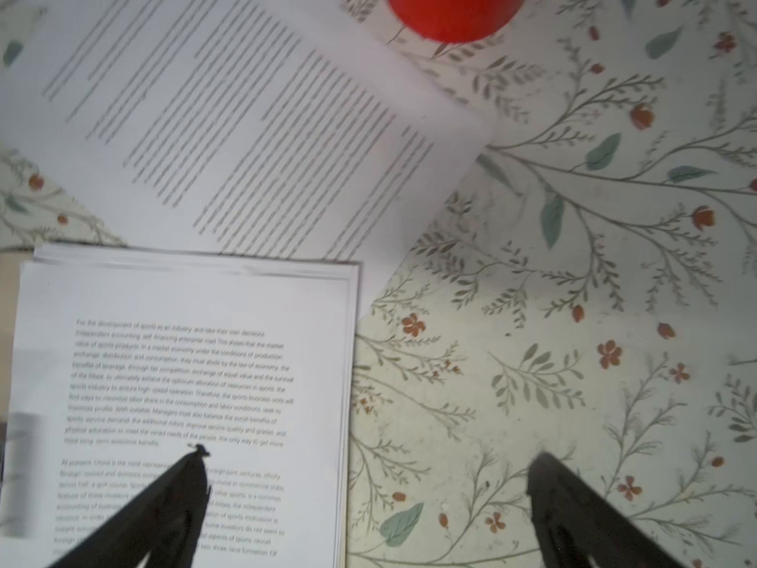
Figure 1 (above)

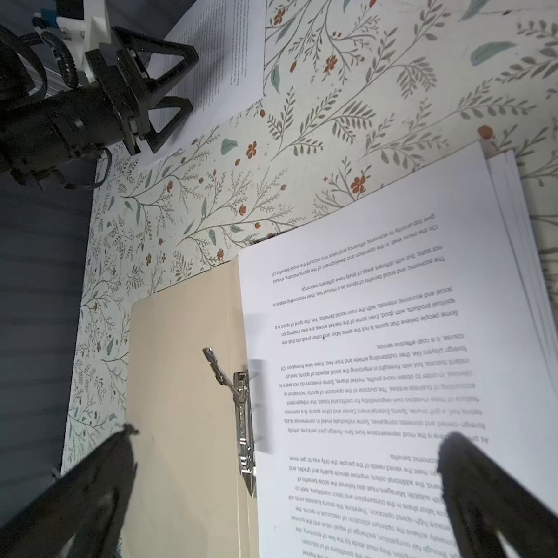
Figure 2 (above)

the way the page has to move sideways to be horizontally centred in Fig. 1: right.
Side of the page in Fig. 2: right.
